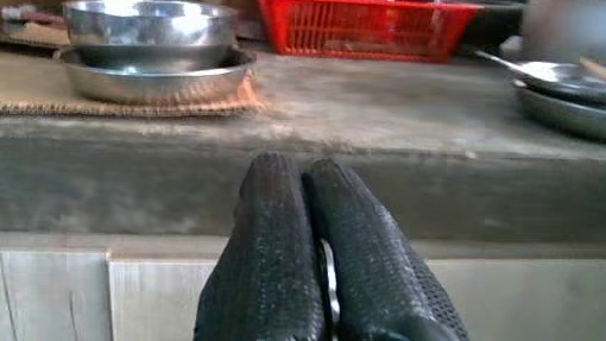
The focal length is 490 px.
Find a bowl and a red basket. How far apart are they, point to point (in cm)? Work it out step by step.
Bowl: at (163, 37), depth ≈ 36.5 cm
Red basket: at (308, 25), depth ≈ 65.1 cm
Gap across the image ≈ 15.8 cm
Depth gap = 65.1 - 36.5 = 28.6 cm
Total distance = √(gap across the image² + depth gap²) = √(15.8² + 28.6²) = 32.7 cm
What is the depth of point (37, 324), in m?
0.38
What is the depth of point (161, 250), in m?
0.36
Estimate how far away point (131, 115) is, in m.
0.36
